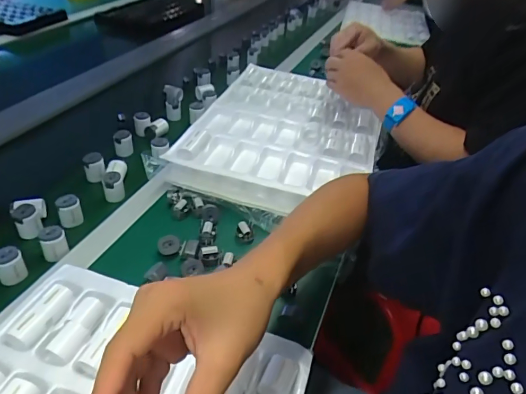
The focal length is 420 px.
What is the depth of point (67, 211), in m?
0.58
